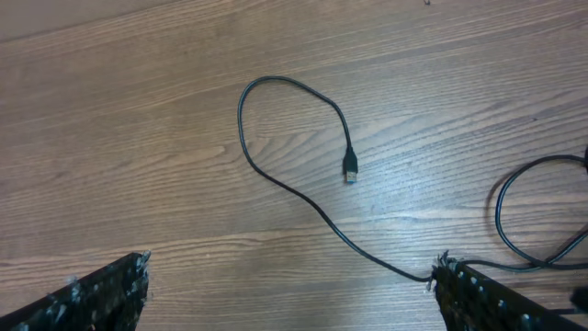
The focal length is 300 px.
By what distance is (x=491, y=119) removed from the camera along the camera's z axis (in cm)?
37.2

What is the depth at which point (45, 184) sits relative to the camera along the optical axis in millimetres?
458

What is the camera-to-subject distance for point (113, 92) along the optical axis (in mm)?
472

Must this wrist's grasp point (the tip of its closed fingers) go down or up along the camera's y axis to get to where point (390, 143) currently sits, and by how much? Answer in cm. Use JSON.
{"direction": "up", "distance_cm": 6.2}

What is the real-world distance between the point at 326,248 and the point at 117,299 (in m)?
0.31

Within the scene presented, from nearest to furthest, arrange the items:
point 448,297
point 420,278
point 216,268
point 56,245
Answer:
1. point 448,297
2. point 420,278
3. point 216,268
4. point 56,245

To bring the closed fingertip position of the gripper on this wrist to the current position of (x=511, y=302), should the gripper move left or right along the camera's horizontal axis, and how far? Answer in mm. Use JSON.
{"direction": "right", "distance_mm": 48}

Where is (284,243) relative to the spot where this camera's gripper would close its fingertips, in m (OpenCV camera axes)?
(-0.013, 0.065, 0.288)

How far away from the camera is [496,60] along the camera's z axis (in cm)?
38.5

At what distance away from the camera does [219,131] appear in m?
0.43

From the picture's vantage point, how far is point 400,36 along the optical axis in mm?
413

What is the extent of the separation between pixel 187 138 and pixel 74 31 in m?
0.30

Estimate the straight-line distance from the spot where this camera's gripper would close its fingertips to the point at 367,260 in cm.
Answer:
29.4

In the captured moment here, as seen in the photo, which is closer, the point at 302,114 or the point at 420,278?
the point at 420,278

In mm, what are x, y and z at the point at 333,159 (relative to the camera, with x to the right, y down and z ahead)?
(51, -9, 394)

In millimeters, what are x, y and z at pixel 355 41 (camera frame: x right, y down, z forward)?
(85, -176, 422)

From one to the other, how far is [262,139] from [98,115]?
273mm

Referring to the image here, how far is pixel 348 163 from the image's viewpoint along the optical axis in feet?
1.27

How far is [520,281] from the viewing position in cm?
33.3

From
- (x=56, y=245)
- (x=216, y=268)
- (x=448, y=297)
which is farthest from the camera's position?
(x=56, y=245)

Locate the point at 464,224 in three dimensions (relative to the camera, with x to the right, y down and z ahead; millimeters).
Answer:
(202, 70, 354)

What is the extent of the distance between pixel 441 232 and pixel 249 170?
25.5cm

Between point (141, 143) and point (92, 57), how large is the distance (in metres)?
0.19

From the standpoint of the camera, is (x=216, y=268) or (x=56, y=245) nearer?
(x=216, y=268)

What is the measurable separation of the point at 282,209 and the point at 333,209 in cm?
6.7

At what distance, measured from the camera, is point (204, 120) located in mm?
436

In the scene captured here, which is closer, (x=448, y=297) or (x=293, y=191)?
(x=448, y=297)
